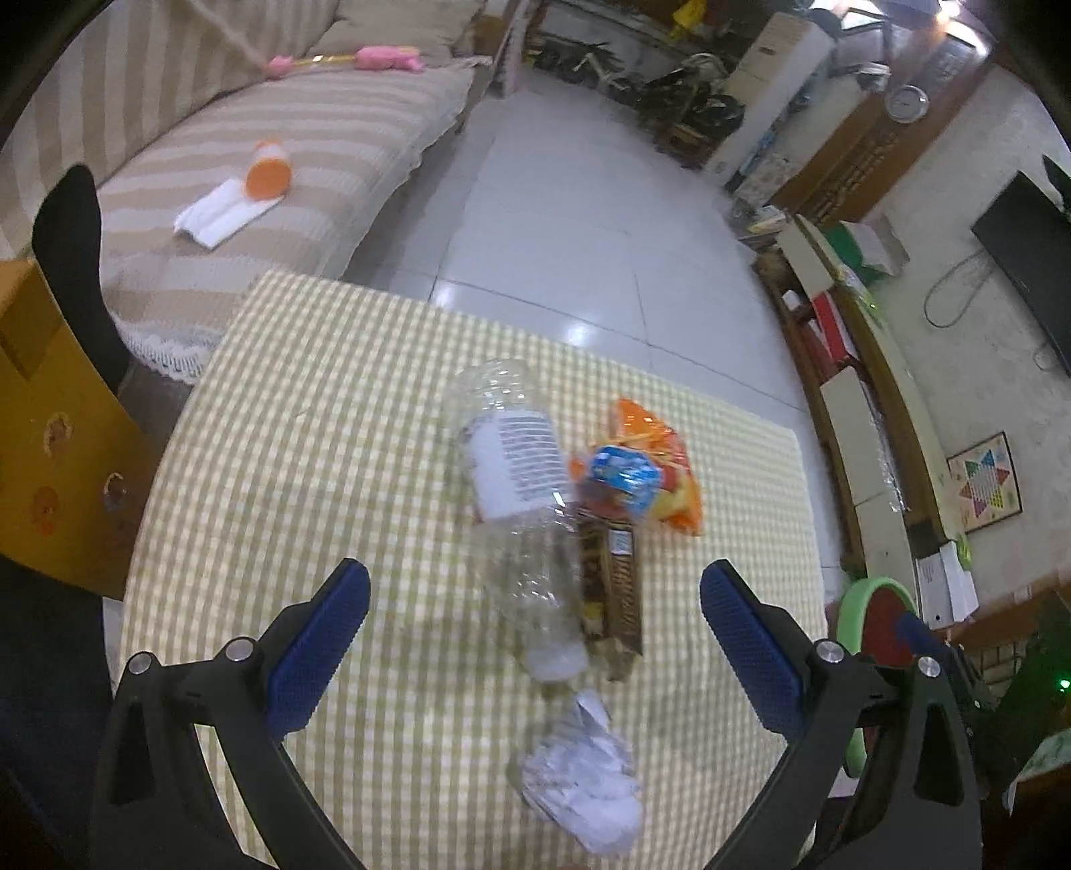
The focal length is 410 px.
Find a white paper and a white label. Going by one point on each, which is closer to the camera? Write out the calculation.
White paper: at (578, 777), depth ~ 14.8 cm
White label: at (519, 466), depth ~ 19.5 cm
Comparison: 14.8 < 19.5
Closer to the camera: white paper
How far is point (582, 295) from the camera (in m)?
1.088
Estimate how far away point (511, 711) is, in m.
0.190
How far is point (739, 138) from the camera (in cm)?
198.1
